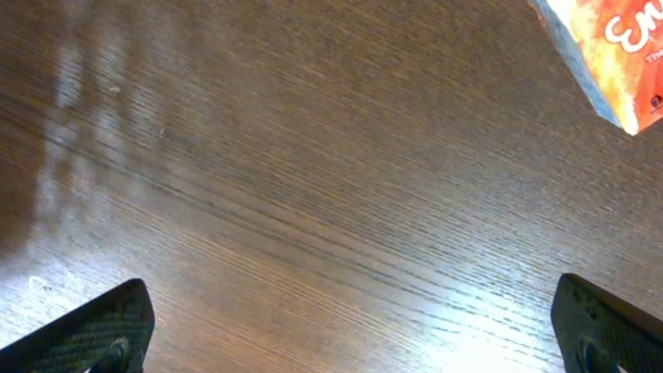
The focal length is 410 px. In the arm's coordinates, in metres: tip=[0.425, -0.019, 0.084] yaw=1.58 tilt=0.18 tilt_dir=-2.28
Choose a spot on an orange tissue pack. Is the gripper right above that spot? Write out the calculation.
Orange tissue pack: pixel (639, 14)
Where the gripper would land: (381, 163)
Gap right in the image ≈ 0.076 m
Gap up in the image ≈ 0.064 m
Image right, in the arm's axes = (cos(yaw), sin(yaw)) = (cos(1.58), sin(1.58)) = (-0.009, 1.000)
Image up, in the arm's axes = (-sin(yaw), cos(yaw)) = (-1.000, -0.009)
Move = gap right × image right + gap up × image up = 0.076 × (-0.009, 1.000) + 0.064 × (-1.000, -0.009) = (-0.065, 0.075) m
Goal = tip + move = (0.425, -0.019) + (-0.065, 0.075) = (0.360, 0.056) m
Length of the move = √((-0.065)² + 0.075²) = 0.099 m
Lined up (within 0.02 m)? 0.099 ≥ 0.02, so no
